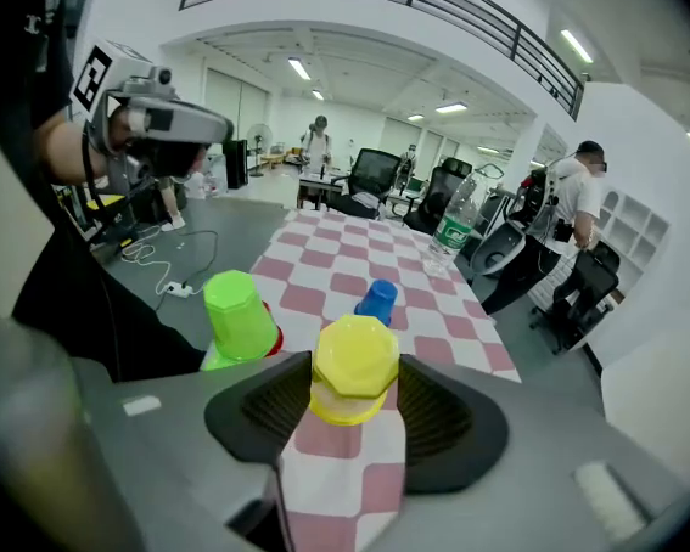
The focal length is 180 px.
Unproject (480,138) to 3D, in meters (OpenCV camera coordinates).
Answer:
(3.899, -4.002, 3.729)

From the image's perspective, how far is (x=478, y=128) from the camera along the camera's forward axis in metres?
3.10

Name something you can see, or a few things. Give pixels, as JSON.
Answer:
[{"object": "yellow cup", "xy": [353, 369]}]

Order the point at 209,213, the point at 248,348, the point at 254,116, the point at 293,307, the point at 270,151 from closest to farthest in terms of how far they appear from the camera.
the point at 248,348, the point at 293,307, the point at 209,213, the point at 254,116, the point at 270,151

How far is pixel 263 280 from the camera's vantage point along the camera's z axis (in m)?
0.37

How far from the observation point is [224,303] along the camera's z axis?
13.7 cm

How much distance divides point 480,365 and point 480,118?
485.1 centimetres

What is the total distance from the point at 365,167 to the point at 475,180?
1.58 metres

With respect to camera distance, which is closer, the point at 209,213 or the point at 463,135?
the point at 209,213

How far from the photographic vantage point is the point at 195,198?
7.755 feet

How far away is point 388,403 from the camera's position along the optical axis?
0.23m

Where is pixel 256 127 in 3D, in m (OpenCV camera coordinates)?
(-2.652, -4.280, 4.143)

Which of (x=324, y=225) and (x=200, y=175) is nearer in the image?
(x=324, y=225)

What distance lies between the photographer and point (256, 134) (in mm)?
4290

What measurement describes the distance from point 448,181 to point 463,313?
178.3 cm

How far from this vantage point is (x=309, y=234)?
1.771 ft

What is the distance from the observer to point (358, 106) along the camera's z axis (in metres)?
4.41

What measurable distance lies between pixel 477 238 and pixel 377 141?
5.14 meters
